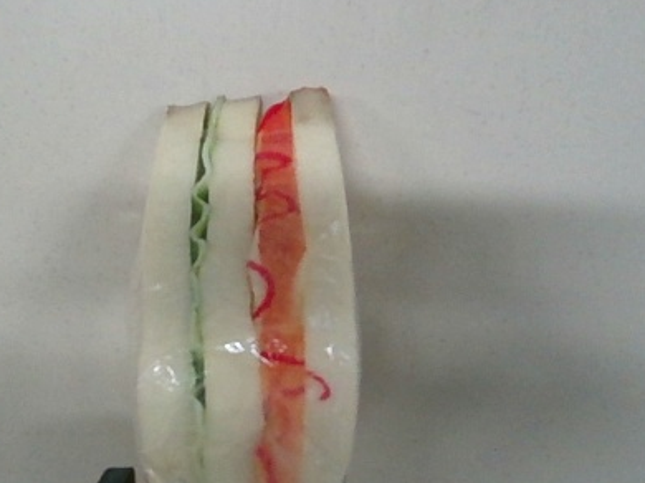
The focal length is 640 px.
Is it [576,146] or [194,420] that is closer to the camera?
[194,420]

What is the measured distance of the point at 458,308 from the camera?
0.670 ft

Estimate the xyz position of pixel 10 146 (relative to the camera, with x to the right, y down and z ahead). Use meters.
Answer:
(-0.092, -0.028, 0.186)

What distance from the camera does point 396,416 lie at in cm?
21.1

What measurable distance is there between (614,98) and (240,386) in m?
0.136

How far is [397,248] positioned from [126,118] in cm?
8.9

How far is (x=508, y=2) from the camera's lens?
0.611 feet

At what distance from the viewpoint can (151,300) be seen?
149 millimetres

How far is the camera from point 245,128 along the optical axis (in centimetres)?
18.0

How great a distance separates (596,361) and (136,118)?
163mm

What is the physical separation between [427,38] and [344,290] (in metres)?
0.080

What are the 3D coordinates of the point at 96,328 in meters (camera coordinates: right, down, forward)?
(-0.072, 0.028, 0.199)

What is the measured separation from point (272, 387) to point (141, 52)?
0.105 meters

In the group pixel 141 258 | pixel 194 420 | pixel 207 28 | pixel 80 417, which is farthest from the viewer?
pixel 80 417

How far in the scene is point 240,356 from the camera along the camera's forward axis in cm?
14.1

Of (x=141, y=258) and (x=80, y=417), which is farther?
(x=80, y=417)

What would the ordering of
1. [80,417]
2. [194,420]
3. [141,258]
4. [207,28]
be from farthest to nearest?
[80,417]
[207,28]
[141,258]
[194,420]

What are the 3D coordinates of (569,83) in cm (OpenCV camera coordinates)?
(7.0, -4.4, 19.2)

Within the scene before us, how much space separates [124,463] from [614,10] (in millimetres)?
204

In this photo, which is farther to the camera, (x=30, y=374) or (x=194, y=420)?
(x=30, y=374)

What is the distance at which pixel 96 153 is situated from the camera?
0.188 m

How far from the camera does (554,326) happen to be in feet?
0.681

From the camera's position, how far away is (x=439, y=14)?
186mm
